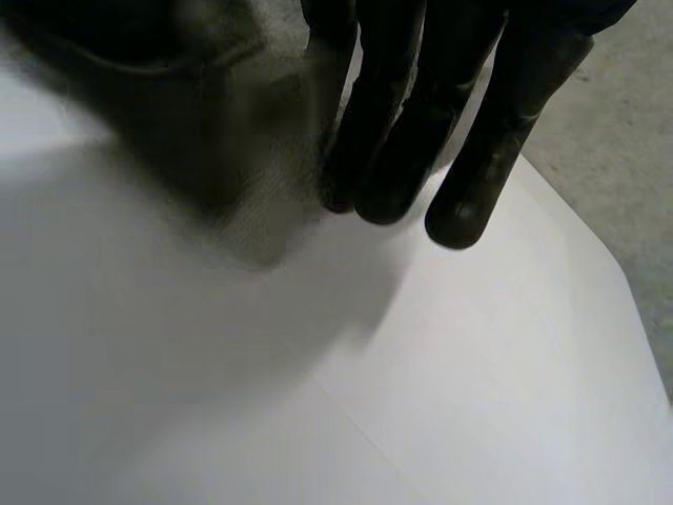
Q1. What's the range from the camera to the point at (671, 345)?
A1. Its depth is about 0.570 metres.

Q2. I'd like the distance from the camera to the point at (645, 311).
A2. It's about 0.570 metres away.

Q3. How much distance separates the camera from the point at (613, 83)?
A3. Around 0.491 metres.

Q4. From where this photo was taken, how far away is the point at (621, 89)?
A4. About 0.489 metres from the camera.

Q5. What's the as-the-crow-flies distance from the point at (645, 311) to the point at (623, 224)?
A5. Around 0.133 metres, point to point.

